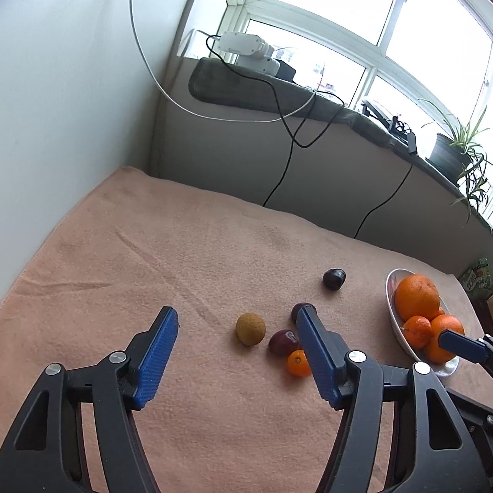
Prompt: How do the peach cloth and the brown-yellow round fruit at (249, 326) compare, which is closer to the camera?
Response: the peach cloth

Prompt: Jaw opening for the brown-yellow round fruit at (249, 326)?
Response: 2.5cm

